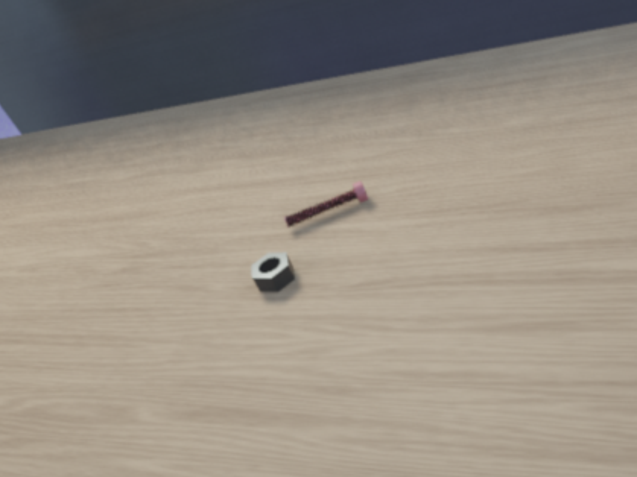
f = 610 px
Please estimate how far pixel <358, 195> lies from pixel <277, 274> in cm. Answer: 9.3
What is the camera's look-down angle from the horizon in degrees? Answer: 33
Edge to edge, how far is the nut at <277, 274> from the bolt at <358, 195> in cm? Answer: 3.8
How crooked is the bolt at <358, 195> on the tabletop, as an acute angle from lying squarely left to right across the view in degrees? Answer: 10
